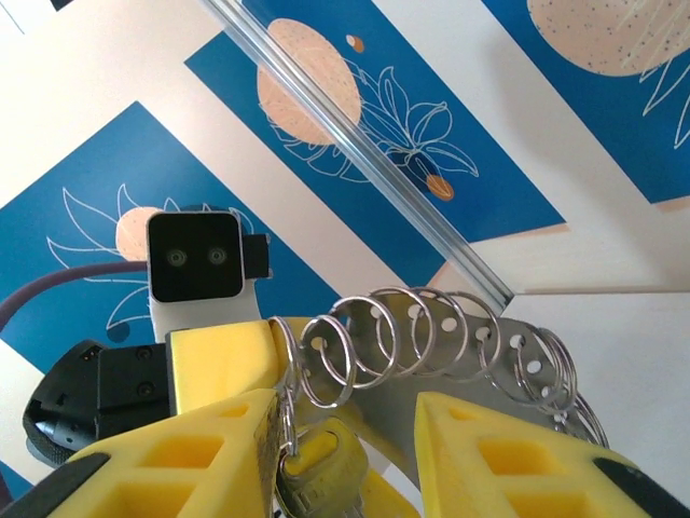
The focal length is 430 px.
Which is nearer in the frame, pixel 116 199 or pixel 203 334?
pixel 203 334

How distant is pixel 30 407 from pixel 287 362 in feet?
0.614

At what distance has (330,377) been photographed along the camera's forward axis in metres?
0.113

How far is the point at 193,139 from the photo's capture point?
29.39 inches

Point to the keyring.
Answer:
[491,362]

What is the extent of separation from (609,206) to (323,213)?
46.0cm

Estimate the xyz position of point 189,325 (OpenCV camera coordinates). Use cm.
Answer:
(-7.0, 3.0, 19.2)

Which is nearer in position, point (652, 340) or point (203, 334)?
point (203, 334)

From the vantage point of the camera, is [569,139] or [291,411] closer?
[291,411]

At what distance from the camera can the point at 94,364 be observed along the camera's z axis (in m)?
0.231

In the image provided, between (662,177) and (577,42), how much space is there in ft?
0.570

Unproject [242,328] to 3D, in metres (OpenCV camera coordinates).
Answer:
(-0.028, 0.019, 0.118)

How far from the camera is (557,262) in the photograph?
68.8 cm

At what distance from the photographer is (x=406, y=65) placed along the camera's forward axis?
59.3 centimetres

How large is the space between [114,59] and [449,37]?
0.566m

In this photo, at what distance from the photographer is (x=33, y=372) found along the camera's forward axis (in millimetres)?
647

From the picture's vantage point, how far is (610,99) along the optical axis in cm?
42.9

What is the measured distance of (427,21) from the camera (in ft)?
1.687
